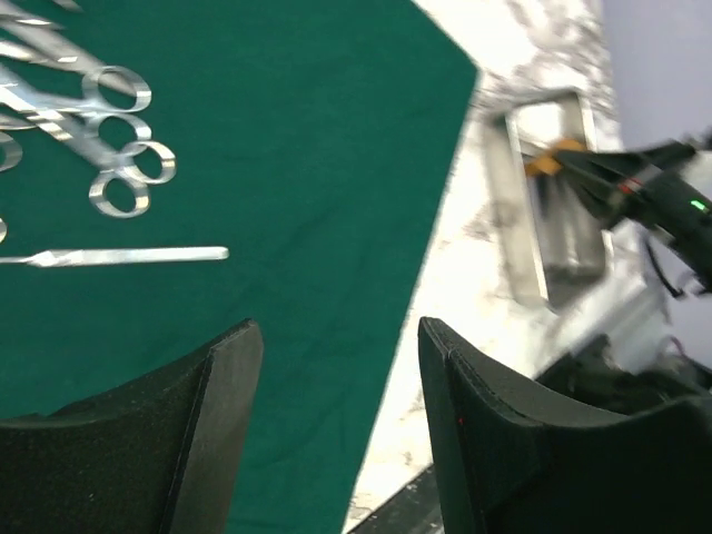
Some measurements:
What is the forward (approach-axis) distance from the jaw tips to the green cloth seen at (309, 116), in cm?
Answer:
23.5
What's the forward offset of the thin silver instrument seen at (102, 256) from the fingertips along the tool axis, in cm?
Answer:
9.5
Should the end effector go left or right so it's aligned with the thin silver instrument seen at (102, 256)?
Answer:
left
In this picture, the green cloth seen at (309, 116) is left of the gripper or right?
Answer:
left
